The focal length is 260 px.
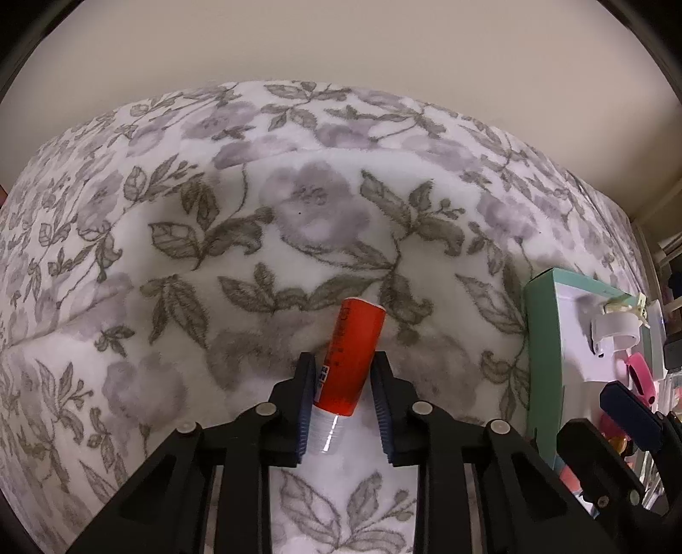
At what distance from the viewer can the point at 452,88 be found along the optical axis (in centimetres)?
21.3

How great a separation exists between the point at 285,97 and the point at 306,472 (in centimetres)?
30.6

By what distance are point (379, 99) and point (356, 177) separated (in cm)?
13.4

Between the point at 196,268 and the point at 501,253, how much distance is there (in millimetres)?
203

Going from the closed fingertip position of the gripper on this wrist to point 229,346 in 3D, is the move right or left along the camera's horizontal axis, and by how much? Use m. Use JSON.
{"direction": "left", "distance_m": 0.057}

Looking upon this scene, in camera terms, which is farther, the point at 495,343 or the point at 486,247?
the point at 486,247

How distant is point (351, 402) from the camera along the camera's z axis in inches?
4.31

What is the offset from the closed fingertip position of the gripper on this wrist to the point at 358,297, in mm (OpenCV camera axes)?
(10, -32, 11)

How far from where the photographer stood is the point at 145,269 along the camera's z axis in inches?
5.29

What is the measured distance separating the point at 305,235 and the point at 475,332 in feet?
0.382

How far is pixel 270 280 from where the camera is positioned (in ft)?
0.459

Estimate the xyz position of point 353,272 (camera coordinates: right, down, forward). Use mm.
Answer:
(8, -12, 146)

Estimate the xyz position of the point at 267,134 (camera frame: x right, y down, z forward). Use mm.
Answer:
(-60, -132, 183)

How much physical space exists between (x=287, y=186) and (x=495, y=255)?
15.1cm

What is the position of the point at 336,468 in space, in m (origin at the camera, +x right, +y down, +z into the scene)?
(-0.002, 0.088, 0.110)

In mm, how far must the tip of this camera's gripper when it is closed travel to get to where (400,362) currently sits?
32

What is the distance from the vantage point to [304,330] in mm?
133

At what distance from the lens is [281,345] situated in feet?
0.424

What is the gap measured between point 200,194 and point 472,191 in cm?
20.4

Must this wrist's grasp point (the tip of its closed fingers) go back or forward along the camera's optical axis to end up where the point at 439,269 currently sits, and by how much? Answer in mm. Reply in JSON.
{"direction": "forward", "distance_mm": 22}

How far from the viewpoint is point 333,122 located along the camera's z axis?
0.194 m

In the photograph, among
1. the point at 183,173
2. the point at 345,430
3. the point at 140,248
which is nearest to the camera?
the point at 345,430

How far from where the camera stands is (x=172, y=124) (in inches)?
7.37

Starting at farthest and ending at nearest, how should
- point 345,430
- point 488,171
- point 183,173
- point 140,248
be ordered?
1. point 488,171
2. point 183,173
3. point 140,248
4. point 345,430

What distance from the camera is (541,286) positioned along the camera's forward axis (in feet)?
0.441

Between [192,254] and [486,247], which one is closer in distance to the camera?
[192,254]

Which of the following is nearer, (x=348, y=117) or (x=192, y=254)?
(x=192, y=254)
